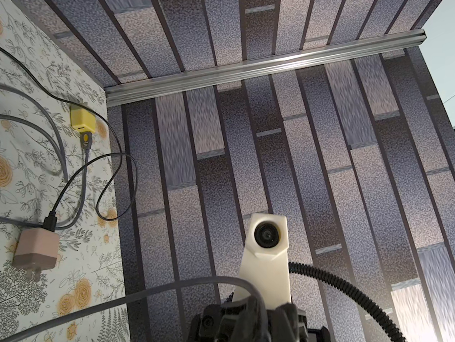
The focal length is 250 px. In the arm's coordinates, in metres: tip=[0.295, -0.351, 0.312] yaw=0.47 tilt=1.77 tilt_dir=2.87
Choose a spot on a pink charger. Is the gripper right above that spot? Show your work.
Pink charger: at (35, 247)
Where the gripper would land: left of the image
Gap right in the image ≈ -0.129 m (measured parallel to the ground, though from here the point appears right of the landing spot)
Gap up in the image ≈ 0.217 m
Image right, in the arm's axes = (cos(yaw), sin(yaw)) = (cos(0.47), sin(0.47)) = (0.892, 0.453)
Image up, in the arm's axes = (-sin(yaw), cos(yaw)) = (-0.453, 0.892)
Move = gap right * image right + gap up * image up = -0.129 * (0.892, 0.453) + 0.217 * (-0.453, 0.892) = (-0.213, 0.135) m
Goal = tip + move = (0.295, -0.351) + (-0.213, 0.135) = (0.082, -0.216) m
Length of the move = sqrt((-0.213)^2 + 0.135^2) = 0.252 m
Lined up (within 0.02 m)? 0.252 >= 0.02, so no
